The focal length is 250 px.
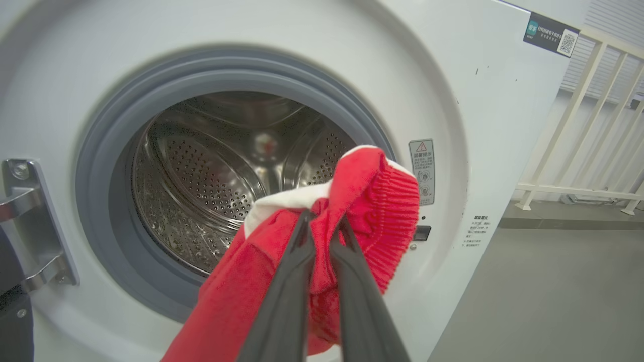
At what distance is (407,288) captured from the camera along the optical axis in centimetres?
33.2

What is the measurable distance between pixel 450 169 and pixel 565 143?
1.50 meters

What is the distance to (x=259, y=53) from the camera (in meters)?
0.19

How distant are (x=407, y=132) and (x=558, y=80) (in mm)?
133

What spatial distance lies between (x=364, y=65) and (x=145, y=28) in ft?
0.57

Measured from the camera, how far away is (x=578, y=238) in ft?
4.42

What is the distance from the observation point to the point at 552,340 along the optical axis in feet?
2.70

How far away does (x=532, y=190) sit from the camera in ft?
4.11

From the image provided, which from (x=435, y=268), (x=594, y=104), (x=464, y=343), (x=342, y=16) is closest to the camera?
(x=342, y=16)

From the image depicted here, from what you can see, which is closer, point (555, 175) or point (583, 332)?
point (583, 332)

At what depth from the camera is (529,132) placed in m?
0.22

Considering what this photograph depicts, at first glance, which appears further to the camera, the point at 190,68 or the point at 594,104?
the point at 594,104

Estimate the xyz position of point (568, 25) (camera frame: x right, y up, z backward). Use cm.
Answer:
(19.4, 13.2, -17.8)

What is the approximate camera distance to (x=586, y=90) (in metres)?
1.08

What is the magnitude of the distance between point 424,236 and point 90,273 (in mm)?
384

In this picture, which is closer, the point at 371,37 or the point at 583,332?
the point at 371,37

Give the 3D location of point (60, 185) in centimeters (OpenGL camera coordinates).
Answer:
(-24.0, 0.7, -21.0)

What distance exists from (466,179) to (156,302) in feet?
1.25

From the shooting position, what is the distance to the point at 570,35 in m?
0.18

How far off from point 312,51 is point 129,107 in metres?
0.16

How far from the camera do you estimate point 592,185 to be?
4.453ft

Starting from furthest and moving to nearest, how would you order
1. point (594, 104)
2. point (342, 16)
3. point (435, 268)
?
point (594, 104), point (435, 268), point (342, 16)

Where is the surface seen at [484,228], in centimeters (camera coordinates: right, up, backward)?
(19.5, -4.3, -29.0)
